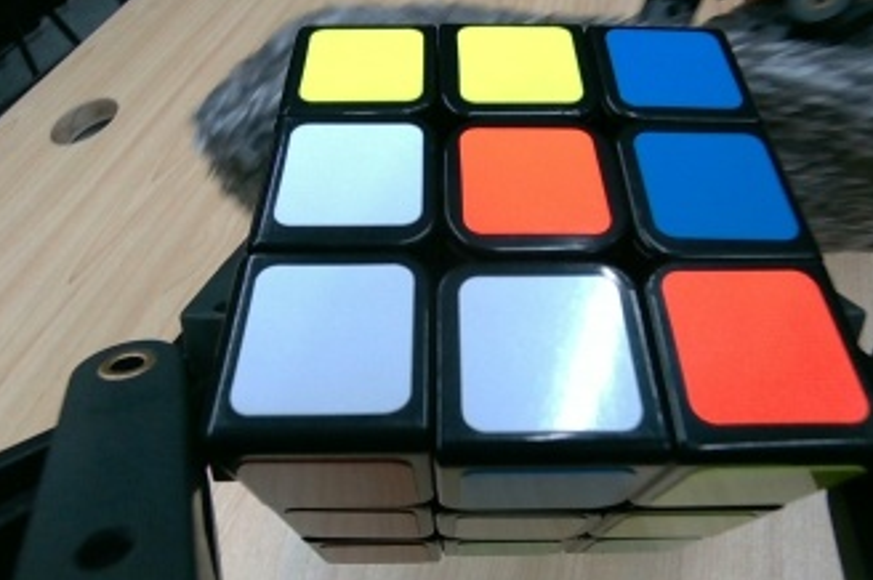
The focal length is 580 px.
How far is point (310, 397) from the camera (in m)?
0.06
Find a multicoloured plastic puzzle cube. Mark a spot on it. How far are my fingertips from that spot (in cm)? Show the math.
Where the fingertips would meet: at (504, 276), depth ≈ 11.2 cm
Multicoloured plastic puzzle cube: at (541, 355), depth ≈ 6.5 cm
Forward = object depth - fingertip depth = 6.5 - 11.2 = -4.7 cm
Right of the fingertips ≈ 0.0 cm
Down from the fingertips ≈ 0.8 cm
Total distance = √(forward² + right² + down²) = √((-4.7)² + 0.0² + 0.8²) = 4.8 cm
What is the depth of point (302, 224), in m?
0.07
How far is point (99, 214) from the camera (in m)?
0.33
